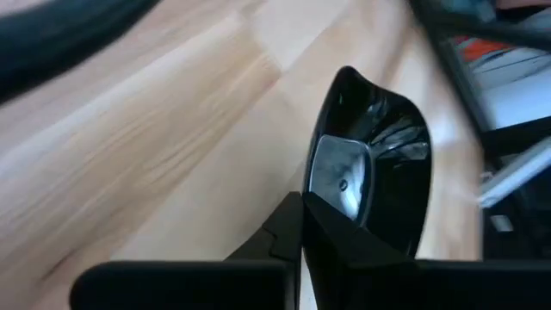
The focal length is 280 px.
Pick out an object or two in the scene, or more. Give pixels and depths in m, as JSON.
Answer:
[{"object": "glossy black leaf-shaped dish", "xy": [379, 176], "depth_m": 0.141}]

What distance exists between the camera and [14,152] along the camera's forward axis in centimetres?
8.5

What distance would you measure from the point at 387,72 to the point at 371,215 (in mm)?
196

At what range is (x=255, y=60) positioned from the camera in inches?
6.38

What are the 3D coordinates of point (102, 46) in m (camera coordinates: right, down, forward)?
(-0.069, -0.044, 0.109)

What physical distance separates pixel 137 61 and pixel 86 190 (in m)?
0.06

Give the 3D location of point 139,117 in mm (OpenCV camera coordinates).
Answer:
(-56, -16, 112)

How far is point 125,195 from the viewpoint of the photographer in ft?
0.34

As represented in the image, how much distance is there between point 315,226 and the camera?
0.08 metres

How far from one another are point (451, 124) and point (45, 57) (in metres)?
0.43

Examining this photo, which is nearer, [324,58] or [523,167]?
[324,58]

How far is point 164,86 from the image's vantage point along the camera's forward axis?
12.2 cm

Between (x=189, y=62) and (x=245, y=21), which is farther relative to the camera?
(x=245, y=21)

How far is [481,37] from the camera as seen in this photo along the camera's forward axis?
0.37 m

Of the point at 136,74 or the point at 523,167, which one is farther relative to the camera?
the point at 523,167

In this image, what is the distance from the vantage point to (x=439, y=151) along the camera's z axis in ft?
1.08

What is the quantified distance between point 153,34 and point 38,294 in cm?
10.6

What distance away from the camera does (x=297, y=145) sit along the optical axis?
0.17 metres
